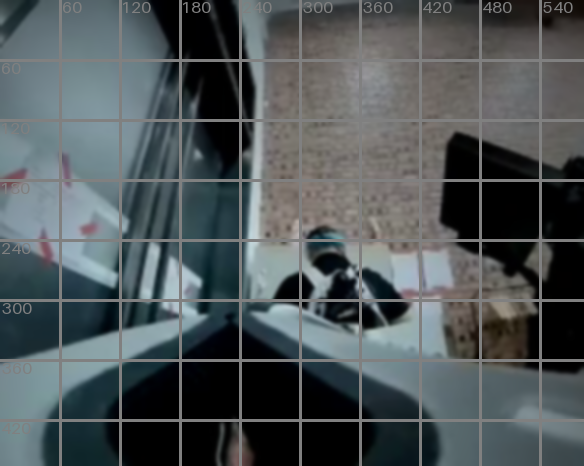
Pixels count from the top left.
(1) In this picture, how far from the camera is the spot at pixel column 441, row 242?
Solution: ~2.69 m
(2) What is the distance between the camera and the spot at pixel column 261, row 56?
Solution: ~3.76 m
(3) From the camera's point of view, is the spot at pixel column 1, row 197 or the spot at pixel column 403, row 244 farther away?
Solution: the spot at pixel column 403, row 244
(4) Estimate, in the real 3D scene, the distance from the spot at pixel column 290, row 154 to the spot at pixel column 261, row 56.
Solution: ~1.65 m
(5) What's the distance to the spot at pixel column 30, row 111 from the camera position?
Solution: ~0.59 m
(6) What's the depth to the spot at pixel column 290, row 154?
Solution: ~3.18 m
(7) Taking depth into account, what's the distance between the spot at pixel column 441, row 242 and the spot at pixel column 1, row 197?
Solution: ~2.87 m
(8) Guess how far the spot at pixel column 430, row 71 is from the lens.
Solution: ~3.64 m
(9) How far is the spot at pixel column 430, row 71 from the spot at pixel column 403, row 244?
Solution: ~2.42 m
